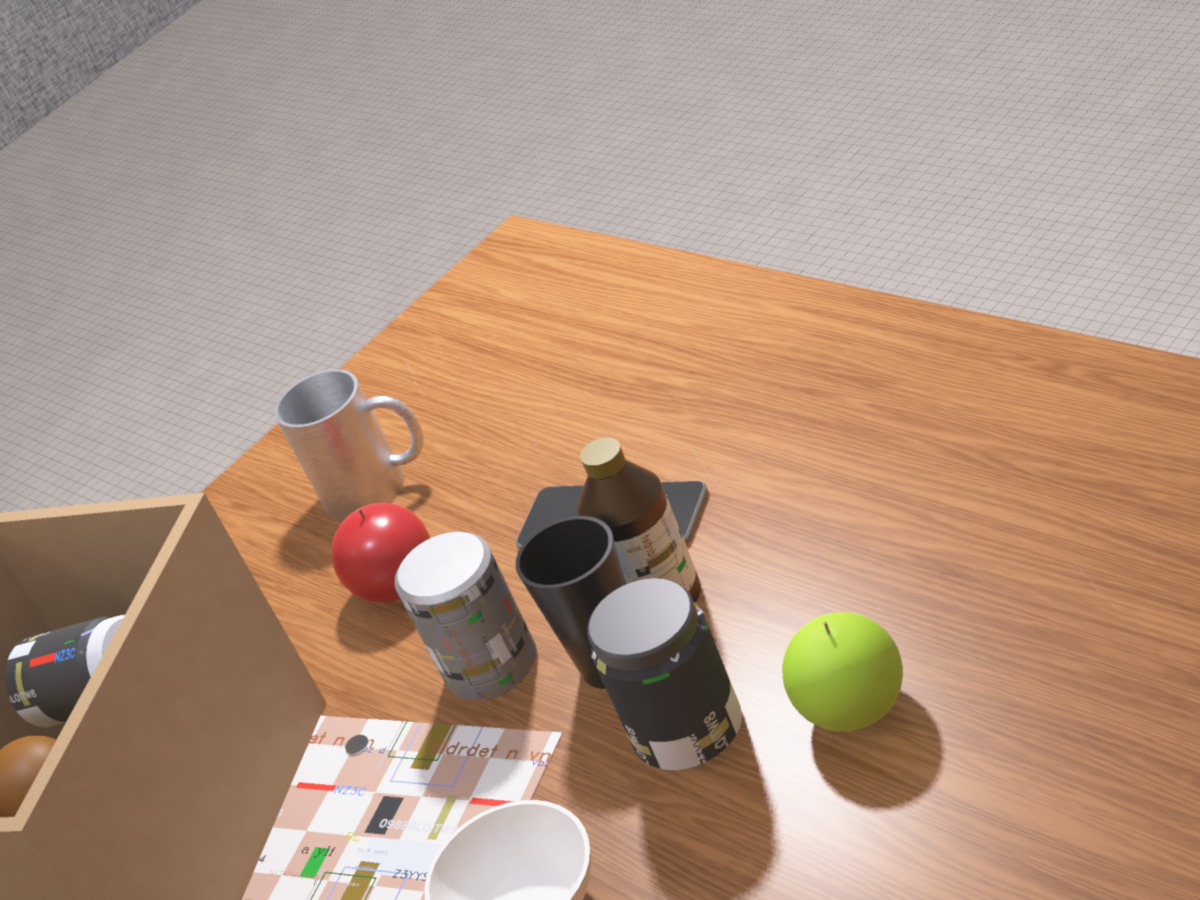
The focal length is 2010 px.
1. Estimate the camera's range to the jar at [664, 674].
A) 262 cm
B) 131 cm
B)
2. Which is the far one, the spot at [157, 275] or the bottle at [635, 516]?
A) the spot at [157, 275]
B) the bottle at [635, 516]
A)
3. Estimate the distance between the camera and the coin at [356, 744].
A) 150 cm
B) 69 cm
A)
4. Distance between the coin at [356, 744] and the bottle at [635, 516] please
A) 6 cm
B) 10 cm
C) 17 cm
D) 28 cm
D)
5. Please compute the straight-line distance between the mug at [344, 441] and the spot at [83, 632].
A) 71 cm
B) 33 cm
B)
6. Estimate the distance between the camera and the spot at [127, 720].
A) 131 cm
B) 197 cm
A)
